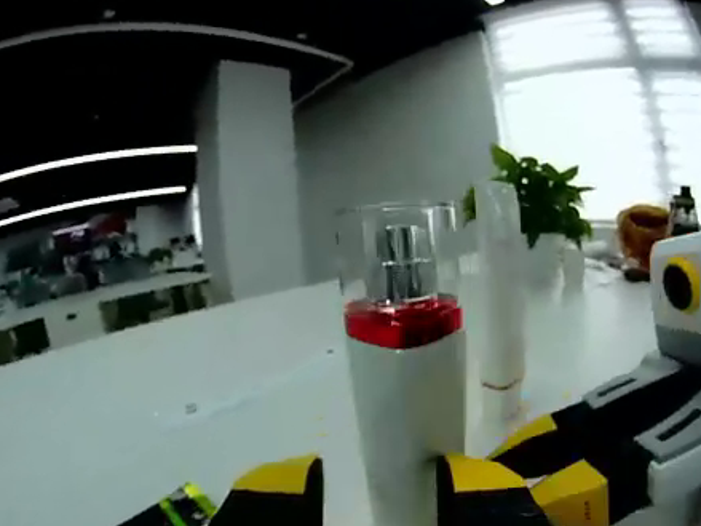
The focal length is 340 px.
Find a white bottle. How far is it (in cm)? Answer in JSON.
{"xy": [398, 266], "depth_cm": 10.8}
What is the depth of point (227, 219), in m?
2.380
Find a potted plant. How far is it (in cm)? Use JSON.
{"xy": [548, 191], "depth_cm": 75.1}
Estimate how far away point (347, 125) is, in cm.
312.1
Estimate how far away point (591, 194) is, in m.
1.779
